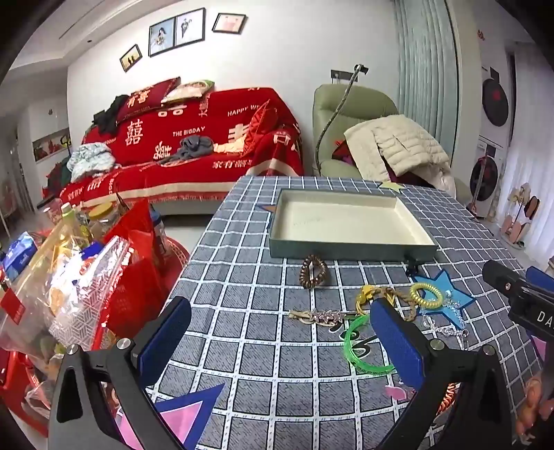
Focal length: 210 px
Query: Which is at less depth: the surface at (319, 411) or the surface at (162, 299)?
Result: The surface at (319, 411) is closer to the camera.
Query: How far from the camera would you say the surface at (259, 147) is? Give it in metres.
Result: It's 1.066 m away.
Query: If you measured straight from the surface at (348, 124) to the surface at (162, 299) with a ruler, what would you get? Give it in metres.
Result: I'd say 1.482 m.
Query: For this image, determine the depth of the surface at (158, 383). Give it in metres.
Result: It's 0.158 m away.
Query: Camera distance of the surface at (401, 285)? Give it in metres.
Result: That's 0.275 m.
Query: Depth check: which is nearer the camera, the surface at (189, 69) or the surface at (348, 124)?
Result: It's the surface at (348, 124).
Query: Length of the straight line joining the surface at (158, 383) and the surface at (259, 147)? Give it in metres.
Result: About 1.106 m apart.
